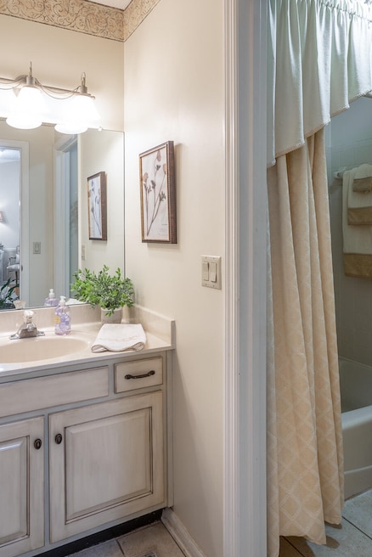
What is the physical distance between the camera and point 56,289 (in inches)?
80.8

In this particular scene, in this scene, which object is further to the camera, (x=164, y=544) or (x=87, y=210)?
(x=87, y=210)

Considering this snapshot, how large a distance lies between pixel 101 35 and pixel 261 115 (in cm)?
128

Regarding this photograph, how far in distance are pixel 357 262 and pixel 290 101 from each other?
1.65 m

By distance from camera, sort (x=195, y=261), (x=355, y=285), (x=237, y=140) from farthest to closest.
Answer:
(x=355, y=285) → (x=195, y=261) → (x=237, y=140)

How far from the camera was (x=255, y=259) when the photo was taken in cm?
133

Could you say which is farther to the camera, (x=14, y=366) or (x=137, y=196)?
(x=137, y=196)

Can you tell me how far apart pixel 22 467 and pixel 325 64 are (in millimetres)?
1924

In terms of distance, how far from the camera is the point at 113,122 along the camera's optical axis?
210 centimetres

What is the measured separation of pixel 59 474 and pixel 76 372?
1.30ft

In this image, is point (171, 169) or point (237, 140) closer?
point (237, 140)

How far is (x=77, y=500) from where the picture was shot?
1.63m

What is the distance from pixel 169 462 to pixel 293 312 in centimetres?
89

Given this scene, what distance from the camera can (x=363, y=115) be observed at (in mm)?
2655

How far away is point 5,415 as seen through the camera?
1458mm

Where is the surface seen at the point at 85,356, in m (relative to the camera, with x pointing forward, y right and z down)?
(1.62, -0.42, 0.31)

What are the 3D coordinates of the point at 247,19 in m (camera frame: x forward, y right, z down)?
(1.23, 0.20, -0.86)

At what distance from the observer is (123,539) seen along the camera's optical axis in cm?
179

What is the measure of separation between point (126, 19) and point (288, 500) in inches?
95.2

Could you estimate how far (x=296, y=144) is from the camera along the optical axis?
4.65 ft

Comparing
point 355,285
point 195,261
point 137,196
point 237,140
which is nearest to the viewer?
point 237,140

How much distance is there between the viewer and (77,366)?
158 centimetres

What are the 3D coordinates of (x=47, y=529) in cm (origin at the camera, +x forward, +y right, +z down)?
(157, -54, 96)
